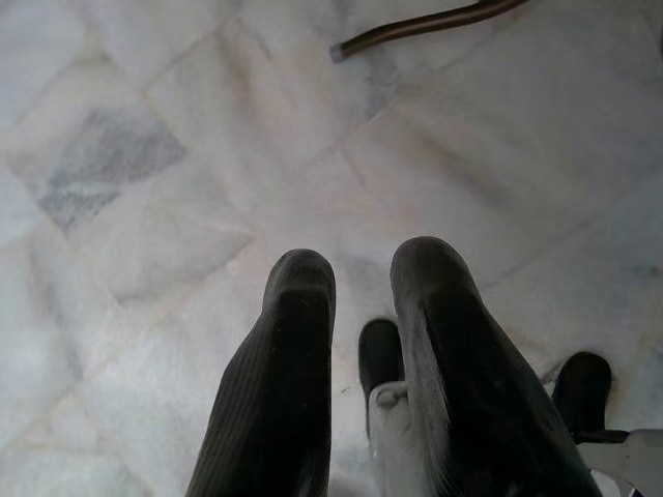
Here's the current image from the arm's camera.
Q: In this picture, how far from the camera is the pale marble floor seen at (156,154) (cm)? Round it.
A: ~69 centimetres
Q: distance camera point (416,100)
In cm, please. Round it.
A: ~66 centimetres
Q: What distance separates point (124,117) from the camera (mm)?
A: ~697 millimetres
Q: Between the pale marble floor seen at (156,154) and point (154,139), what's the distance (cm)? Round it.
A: ~3 centimetres
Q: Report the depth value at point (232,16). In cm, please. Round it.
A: ~69 centimetres
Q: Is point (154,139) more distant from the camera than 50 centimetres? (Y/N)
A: Y
